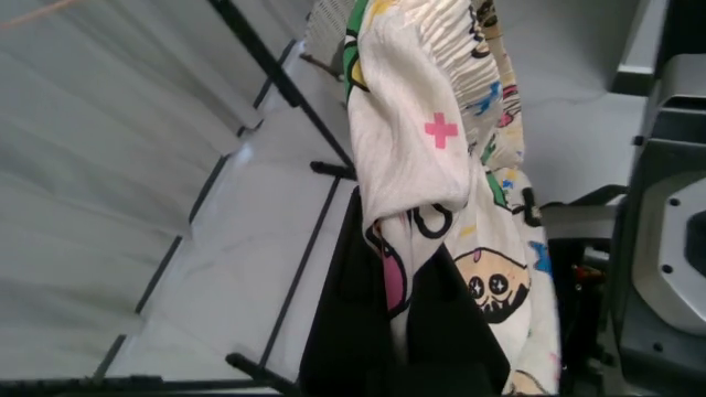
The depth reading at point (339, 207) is 1.25m.
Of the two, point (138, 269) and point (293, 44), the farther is point (293, 44).
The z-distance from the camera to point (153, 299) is 1.37m.
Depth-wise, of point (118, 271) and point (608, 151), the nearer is point (608, 151).
